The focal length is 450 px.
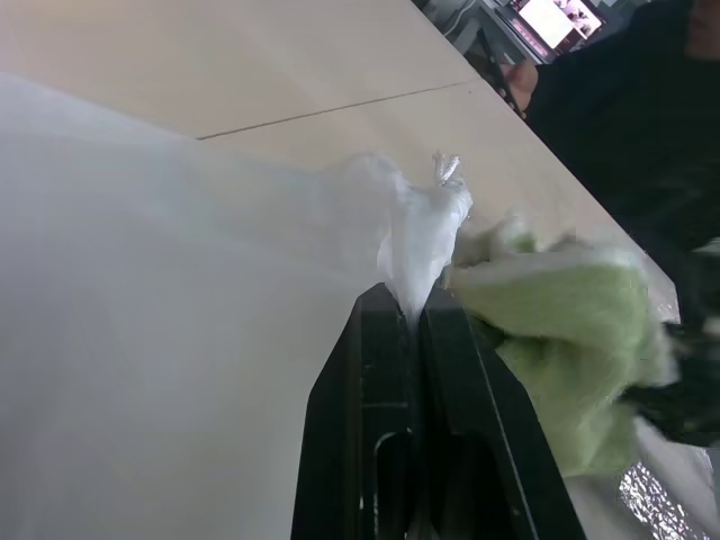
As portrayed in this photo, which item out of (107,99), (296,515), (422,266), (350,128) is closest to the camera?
(296,515)

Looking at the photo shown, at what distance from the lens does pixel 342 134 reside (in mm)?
297

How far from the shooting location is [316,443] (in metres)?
0.059

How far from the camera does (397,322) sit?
0.074 m

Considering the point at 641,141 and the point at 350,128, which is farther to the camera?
the point at 641,141

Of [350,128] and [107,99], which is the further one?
[350,128]

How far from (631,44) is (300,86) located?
81.5 cm

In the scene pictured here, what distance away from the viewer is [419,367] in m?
0.069

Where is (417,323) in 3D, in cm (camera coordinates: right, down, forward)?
(1.0, 0.9, 7.6)

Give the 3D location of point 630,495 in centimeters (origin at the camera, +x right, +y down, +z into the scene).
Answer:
(15.5, 13.0, 25.4)

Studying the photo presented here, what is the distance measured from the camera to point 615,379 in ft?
0.395

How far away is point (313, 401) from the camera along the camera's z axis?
64 mm

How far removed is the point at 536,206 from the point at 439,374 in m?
0.425

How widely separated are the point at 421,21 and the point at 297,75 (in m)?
0.418

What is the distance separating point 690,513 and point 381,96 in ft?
1.213

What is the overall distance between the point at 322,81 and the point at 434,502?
314 millimetres

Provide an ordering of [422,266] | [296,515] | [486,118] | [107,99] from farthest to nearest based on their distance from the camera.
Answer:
[486,118]
[107,99]
[422,266]
[296,515]

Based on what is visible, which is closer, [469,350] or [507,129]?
[469,350]

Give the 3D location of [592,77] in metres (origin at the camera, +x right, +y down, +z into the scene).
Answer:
(0.439, -0.369, 0.844)

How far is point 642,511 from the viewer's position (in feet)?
0.830

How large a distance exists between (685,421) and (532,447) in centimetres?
21.8

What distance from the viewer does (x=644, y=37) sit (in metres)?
0.821

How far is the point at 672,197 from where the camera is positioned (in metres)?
0.815
